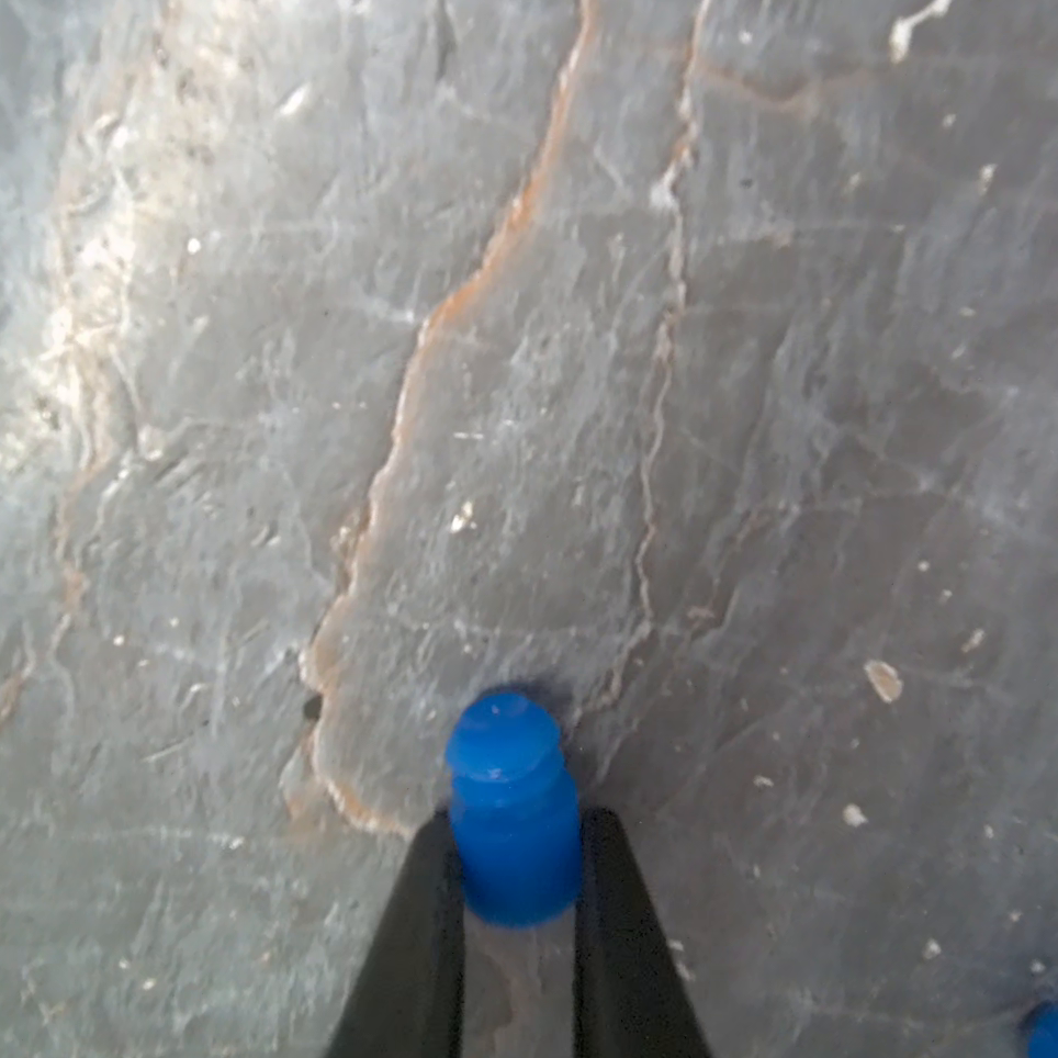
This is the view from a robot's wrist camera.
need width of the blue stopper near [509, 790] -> Looks like 1.5 centimetres.
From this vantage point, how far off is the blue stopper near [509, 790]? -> Roughly 8.4 centimetres.
